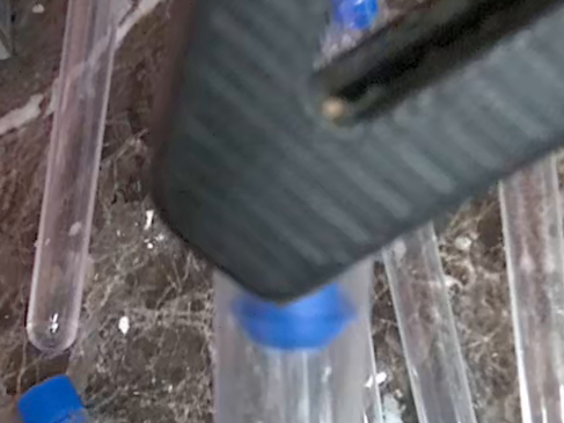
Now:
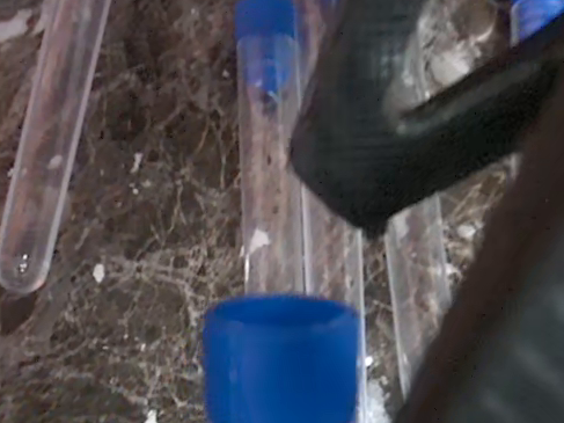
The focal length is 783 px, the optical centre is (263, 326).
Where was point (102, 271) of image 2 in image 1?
[127, 323]
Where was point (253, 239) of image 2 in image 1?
hidden
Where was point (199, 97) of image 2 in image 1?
hidden
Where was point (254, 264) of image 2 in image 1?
hidden
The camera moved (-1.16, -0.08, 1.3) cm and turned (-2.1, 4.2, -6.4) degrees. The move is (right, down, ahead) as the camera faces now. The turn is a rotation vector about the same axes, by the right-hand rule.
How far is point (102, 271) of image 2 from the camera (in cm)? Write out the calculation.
Same point in image 1: (127, 323)
Lens distortion: small
With the camera's turn undone = (127, 323) rotated by (2.1, -4.2, 6.4) degrees = (70, 275)
Shift in x = 70 - 102 = -32 px
Pixels from centre = 70 - 263 = -193 px
Depth = (focal length * move right - pixels from centre * move ahead) / shift = (783 * (-1.16) - (-193) * 1.3) / (-32) = (-908.28 - (-250.9)) / (-32) = -657.38 / (-32) = 20.5 cm
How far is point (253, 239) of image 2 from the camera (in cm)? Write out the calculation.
Same point in image 1: hidden, so can't triangulate
Depth: about 20.2 cm
